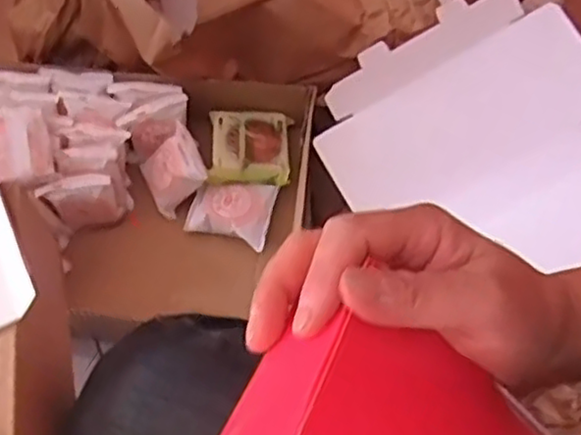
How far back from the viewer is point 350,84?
75.2cm

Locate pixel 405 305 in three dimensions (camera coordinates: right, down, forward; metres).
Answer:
(0.041, 0.032, 0.255)

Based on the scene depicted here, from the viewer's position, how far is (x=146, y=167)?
0.842 metres

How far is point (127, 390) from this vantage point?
353mm

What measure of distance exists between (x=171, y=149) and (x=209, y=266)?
0.469 ft

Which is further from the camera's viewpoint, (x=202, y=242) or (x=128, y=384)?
(x=202, y=242)

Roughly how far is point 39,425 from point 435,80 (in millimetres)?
565

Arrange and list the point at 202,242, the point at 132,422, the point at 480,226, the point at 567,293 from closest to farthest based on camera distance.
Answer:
the point at 567,293
the point at 132,422
the point at 480,226
the point at 202,242

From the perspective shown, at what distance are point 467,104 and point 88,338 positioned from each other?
489mm

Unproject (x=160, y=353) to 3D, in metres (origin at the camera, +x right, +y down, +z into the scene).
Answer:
(-0.069, 0.072, 0.368)

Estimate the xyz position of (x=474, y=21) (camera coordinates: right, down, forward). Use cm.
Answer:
(19.9, -21.4, 77.2)

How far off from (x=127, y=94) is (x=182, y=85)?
66 millimetres

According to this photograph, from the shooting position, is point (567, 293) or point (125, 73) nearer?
point (567, 293)

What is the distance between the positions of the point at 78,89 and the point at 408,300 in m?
0.664

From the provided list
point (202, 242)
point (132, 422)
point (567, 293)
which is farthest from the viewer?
point (202, 242)

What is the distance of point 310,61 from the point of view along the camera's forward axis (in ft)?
2.725

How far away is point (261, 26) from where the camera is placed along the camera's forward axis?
80.0cm

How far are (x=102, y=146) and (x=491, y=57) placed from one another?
43.7 centimetres

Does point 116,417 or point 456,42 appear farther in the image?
point 456,42

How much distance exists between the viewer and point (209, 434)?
343mm

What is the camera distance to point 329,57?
2.713 ft

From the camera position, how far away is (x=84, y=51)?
2.783ft

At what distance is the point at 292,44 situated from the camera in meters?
0.817
